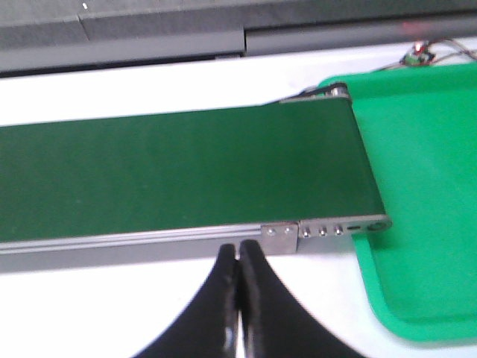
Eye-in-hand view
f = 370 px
How far do I need to slide sideways to line up with the green tray near (416, 113)? Right 223 millimeters
Determine the axial distance between the fingertips and the green tray near (416, 113). 369 millimeters
